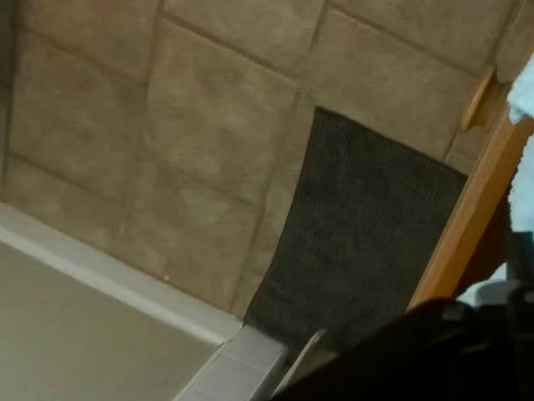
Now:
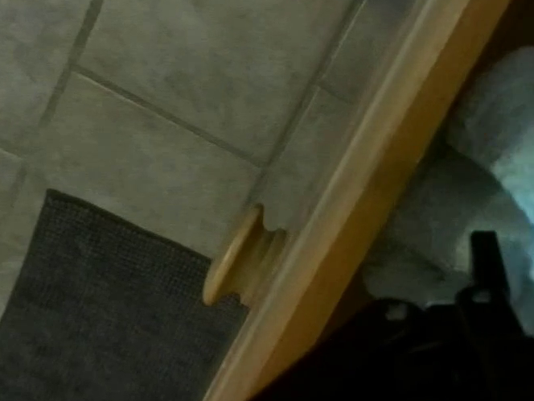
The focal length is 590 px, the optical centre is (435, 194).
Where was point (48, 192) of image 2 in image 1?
[316, 109]
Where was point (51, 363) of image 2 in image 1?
[324, 244]
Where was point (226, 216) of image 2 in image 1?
[449, 123]
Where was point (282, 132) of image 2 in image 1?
[494, 45]
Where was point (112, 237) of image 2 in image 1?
[363, 143]
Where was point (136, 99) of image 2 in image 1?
[375, 26]
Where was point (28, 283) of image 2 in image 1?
[306, 181]
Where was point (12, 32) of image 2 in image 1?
out of view
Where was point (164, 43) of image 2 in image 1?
out of view
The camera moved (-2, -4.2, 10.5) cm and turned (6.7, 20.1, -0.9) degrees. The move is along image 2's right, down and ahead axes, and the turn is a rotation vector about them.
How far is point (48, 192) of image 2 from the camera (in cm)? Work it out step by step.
In image 1: (316, 109)
Lens distortion: small
With the camera's turn undone = (316, 109) rotated by (-6.7, -20.1, 0.9) degrees = (77, 168)
Disparity in x = 77 − 48 = 29 px
Pixels from centre = 77 − 435 = -358 px
Depth = (focal length × move right − pixels from centre × move ahead) ÷ disparity = (590 × (-2) − (-358) × 10.5) ÷ 29 = (-1180 − (-3759)) ÷ 29 = 2579 ÷ 29 = 88.9 cm
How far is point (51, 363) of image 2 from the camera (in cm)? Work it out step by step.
In image 1: (324, 244)
Lens distortion: small
With the camera's turn undone = (324, 244) rotated by (-6.7, -20.1, 0.9) degrees = (77, 324)
Disparity in y = 324 − 363 = -39 px
Pixels from centre = 324 − 194 = 130 px
Depth = (focal length × move down − pixels from centre × move ahead) ÷ disparity = (590 × (-4.2) − 130 × 10.5) ÷ (-39) = (-2478 − 1365) ÷ (-39) = -3843 ÷ (-39) = 98.5 cm
